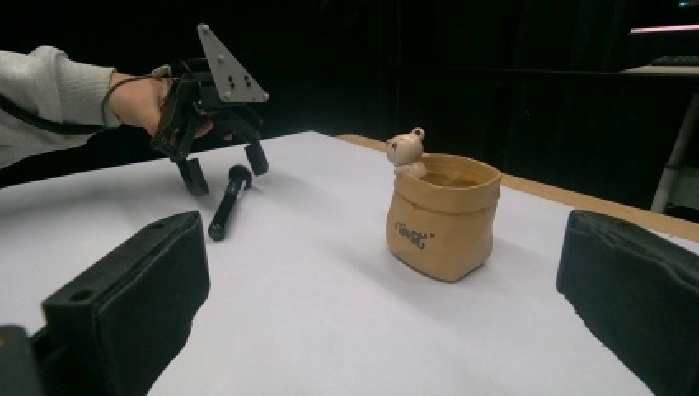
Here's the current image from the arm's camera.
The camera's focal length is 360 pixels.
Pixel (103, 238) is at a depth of 0.344 m.
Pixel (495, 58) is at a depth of 1.538 m.
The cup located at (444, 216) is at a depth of 0.249 m.
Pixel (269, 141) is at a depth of 0.682 m.
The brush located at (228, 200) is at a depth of 0.385 m.
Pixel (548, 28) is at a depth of 1.592 m.
